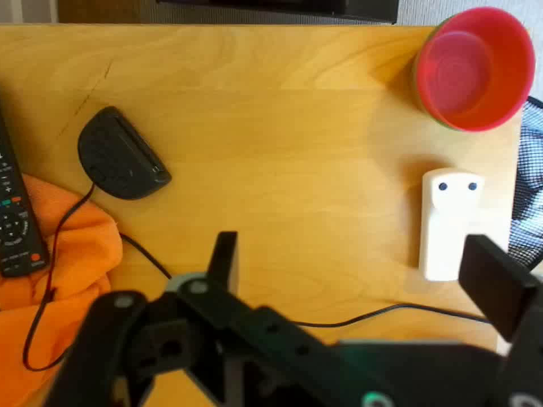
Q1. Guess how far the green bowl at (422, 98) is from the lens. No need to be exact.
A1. 43 centimetres.

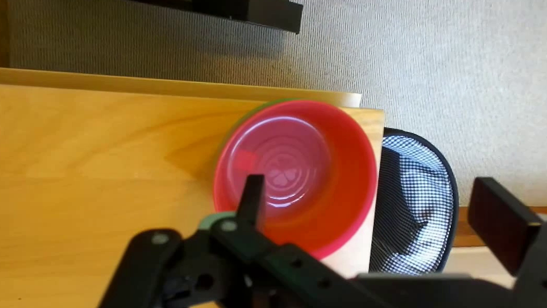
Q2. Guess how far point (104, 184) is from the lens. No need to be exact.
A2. 30 centimetres.

